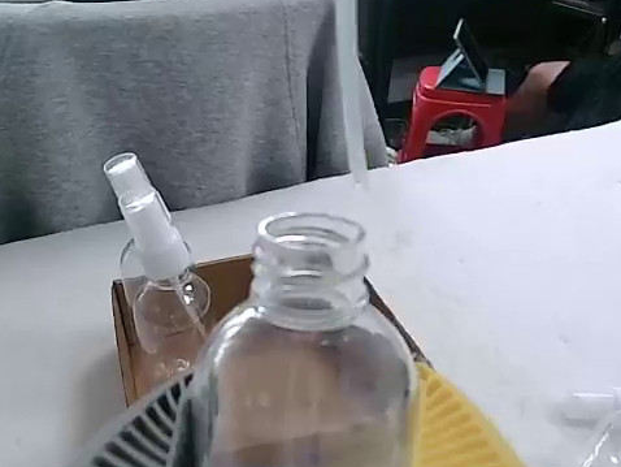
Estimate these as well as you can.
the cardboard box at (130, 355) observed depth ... 378 mm
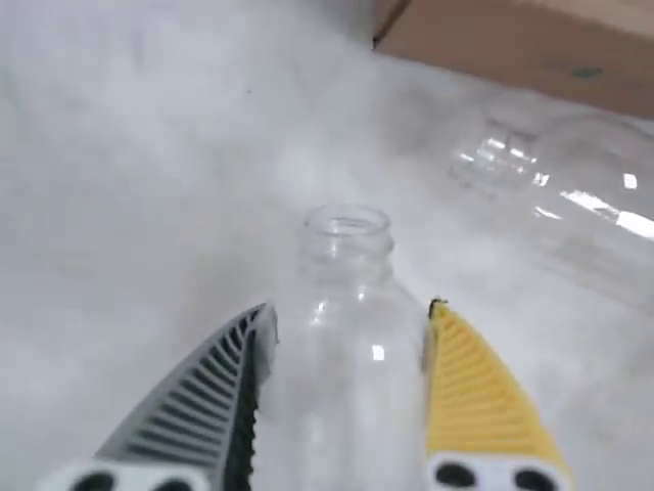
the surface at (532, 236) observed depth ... 151 mm
